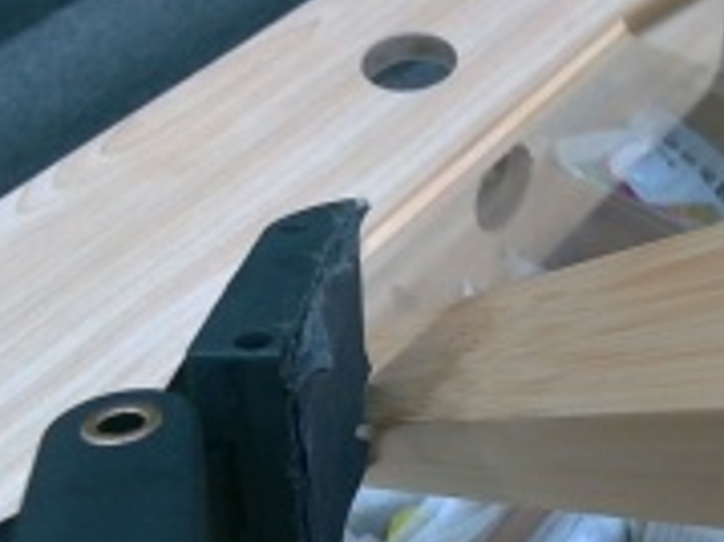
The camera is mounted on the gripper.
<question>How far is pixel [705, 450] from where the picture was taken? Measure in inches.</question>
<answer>2.7 inches</answer>
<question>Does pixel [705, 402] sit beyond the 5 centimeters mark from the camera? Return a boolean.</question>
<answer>true</answer>
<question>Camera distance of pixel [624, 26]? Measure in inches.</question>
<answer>12.9 inches</answer>
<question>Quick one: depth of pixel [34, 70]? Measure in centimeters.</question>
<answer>168.2 centimeters</answer>
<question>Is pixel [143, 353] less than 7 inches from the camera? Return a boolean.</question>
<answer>false</answer>
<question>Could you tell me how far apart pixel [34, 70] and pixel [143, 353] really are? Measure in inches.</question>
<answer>57.6 inches</answer>
